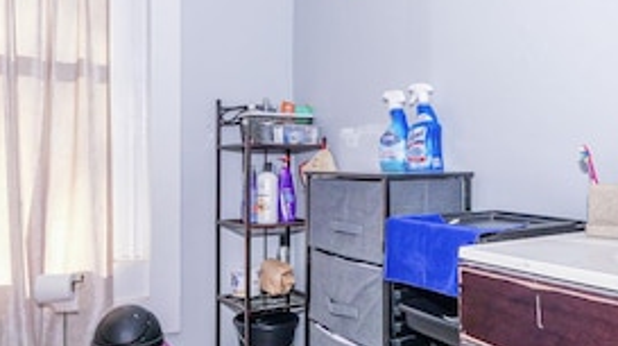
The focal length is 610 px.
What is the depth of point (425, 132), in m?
1.919
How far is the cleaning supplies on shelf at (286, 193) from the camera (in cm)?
256.4
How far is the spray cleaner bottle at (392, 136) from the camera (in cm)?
200.8
